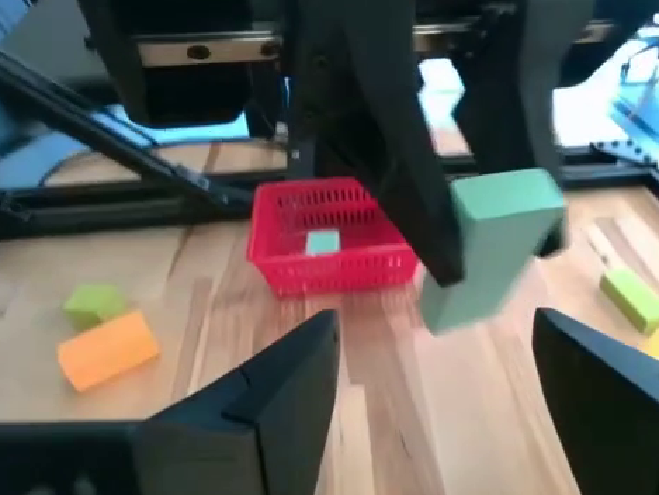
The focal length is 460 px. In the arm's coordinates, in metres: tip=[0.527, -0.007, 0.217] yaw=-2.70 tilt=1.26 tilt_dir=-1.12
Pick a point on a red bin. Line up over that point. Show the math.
Red bin: pixel (333, 238)
Going straight down, the gripper lands: below the picture
Error right in the picture ≈ -0.076 m
Error up in the picture ≈ 0.273 m
Picture right, in the arm's axes = (cos(yaw), sin(yaw)) = (cos(-2.70), sin(-2.70)) = (-0.904, -0.427)
Picture up, in the arm's axes = (-sin(yaw), cos(yaw)) = (0.427, -0.904)
Move = error right * picture right + error up * picture up = -0.076 * (-0.904, -0.427) + 0.273 * (0.427, -0.904) = (0.185, -0.214) m
Target = tip + move = (0.527, -0.007) + (0.185, -0.214) = (0.712, -0.221) m
Length of the move = sqrt(0.185^2 + (-0.214)^2) = 0.283 m
Lined up before the move (within 0.02 m)? 0.283 >= 0.02, so no
